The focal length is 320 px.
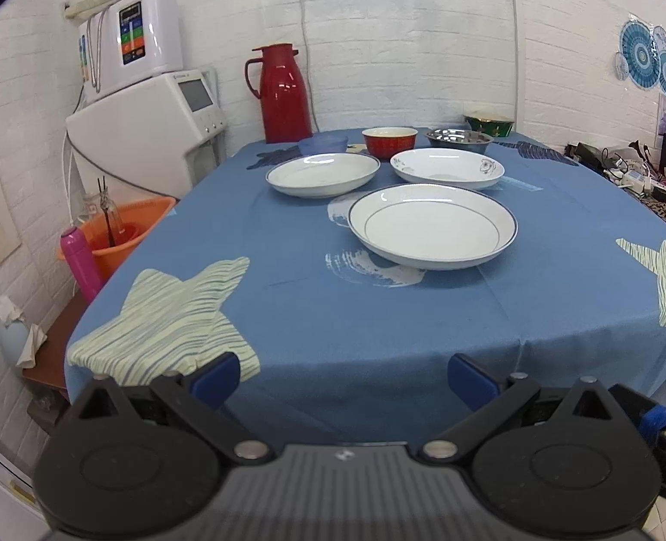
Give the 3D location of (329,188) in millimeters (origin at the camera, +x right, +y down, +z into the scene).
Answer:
(-5, -110, 427)

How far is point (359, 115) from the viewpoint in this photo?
0.927 m

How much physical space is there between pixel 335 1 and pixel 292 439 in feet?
3.459

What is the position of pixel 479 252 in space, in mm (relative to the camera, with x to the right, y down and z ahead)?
(144, -18, 294)

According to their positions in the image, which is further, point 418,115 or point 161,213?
point 418,115

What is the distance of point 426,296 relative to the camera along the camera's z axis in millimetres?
265

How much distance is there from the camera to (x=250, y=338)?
0.800 ft

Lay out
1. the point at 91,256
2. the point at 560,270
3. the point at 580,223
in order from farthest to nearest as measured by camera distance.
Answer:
the point at 91,256
the point at 580,223
the point at 560,270

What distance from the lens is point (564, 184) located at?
46.1 centimetres

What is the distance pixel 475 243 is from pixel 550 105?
989 millimetres

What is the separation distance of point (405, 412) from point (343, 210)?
0.896ft

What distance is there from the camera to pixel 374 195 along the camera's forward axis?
1.253ft

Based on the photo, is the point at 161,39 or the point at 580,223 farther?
the point at 161,39

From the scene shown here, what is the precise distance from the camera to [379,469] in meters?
0.053

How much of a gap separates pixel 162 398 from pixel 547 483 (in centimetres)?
9.5

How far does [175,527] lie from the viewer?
0.035 m

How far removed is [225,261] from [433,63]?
893mm

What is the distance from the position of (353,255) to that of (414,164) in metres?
0.278

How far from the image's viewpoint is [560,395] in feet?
0.243

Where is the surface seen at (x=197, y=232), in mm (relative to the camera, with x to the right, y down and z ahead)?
(-189, -53, 421)

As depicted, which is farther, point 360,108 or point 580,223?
point 360,108

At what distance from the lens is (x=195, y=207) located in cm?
50.8

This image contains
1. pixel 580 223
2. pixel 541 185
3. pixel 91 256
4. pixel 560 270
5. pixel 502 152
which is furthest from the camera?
pixel 502 152
